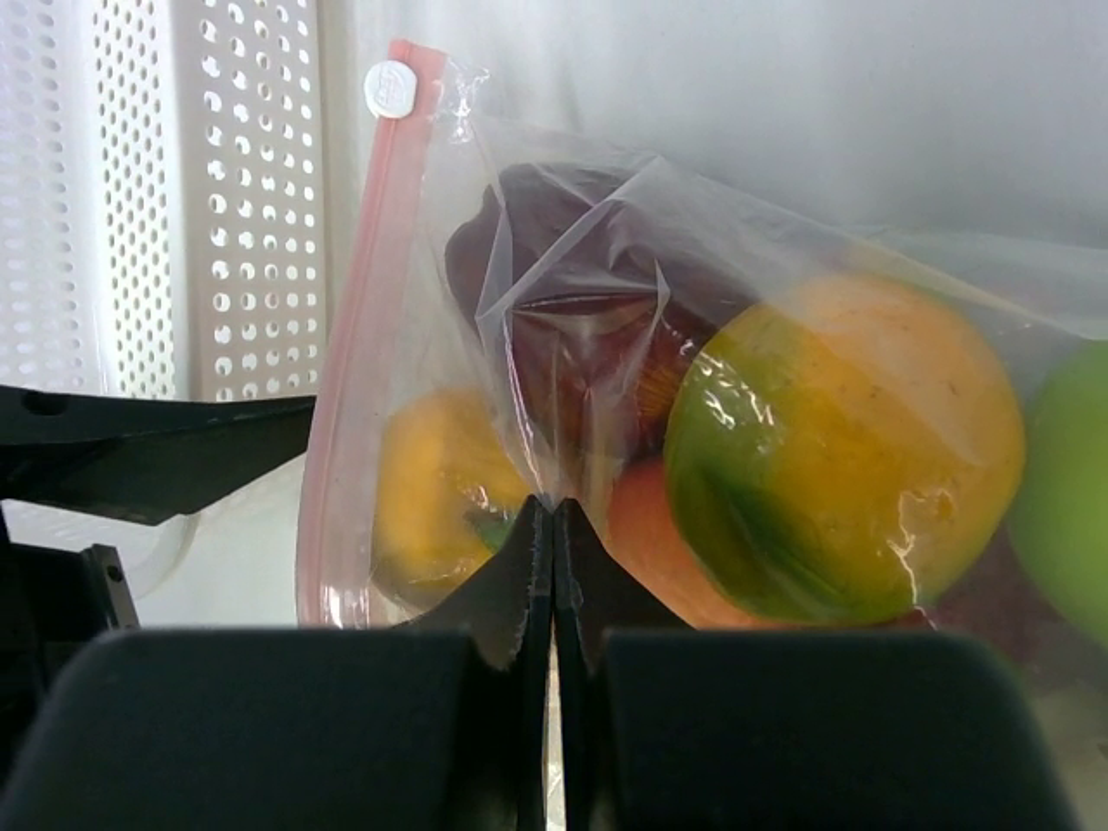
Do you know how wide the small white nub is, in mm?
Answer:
roughly 15 mm
